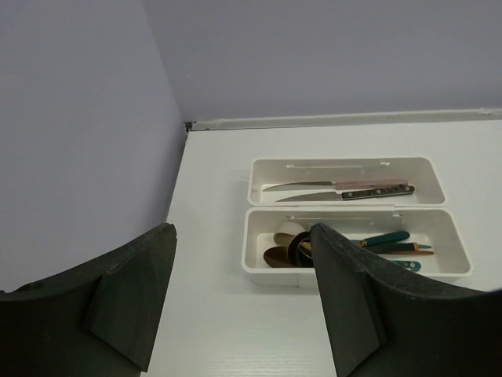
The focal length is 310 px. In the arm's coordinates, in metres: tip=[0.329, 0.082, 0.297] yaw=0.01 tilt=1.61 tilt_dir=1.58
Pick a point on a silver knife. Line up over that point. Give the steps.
Silver knife: at (400, 190)
Where the gripper would land: (273, 363)
Gap right in the image ≈ 0.214 m
Gap up in the image ≈ 0.237 m
Image right, in the arm's axes = (cos(yaw), sin(yaw)) = (cos(0.01), sin(0.01)) = (1.000, 0.010)
Image up, in the arm's axes = (-sin(yaw), cos(yaw)) = (-0.010, 1.000)
Move = gap right × image right + gap up × image up = 0.214 × (1.000, 0.010) + 0.237 × (-0.010, 1.000) = (0.212, 0.239) m
Target = tip + move = (0.329, 0.082) + (0.212, 0.239) = (0.541, 0.321) m
Length of the move = √(0.212² + 0.239²) = 0.319 m
Lined up already (within 0.02 m)? 0.319 ≥ 0.02, so no
